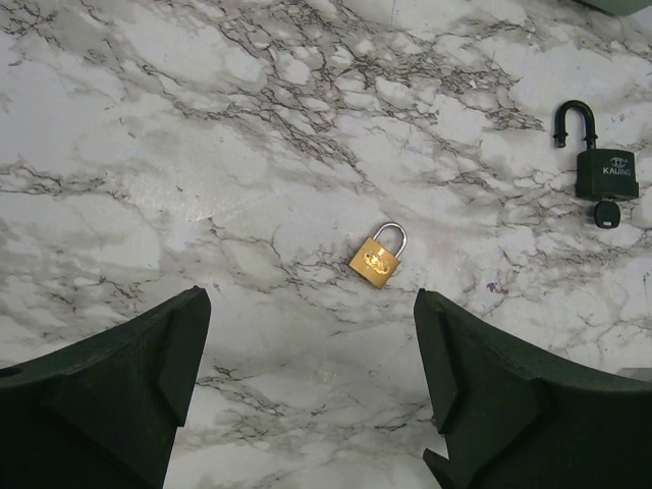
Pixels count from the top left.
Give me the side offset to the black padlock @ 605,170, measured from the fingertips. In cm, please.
Right by 28.0 cm

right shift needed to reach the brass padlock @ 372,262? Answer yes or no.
Yes

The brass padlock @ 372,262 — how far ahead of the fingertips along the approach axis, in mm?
Approximately 130 mm

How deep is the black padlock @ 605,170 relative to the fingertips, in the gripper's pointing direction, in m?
Approximately 0.229 m

